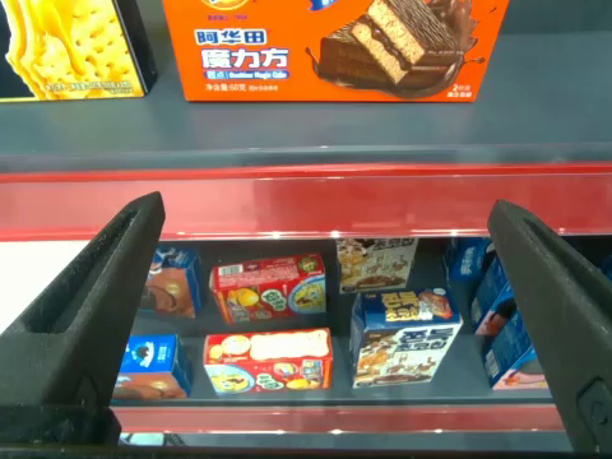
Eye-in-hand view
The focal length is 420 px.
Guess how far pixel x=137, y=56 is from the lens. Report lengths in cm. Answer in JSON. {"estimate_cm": 24.6}
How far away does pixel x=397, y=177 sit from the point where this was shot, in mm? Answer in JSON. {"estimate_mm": 214}
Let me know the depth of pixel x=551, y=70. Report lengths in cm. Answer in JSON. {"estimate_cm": 27.3}
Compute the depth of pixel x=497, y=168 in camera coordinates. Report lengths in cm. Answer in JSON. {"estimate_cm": 21.6}
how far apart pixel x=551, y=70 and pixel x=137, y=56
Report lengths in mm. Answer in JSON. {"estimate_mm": 259}
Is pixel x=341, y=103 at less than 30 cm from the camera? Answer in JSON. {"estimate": true}
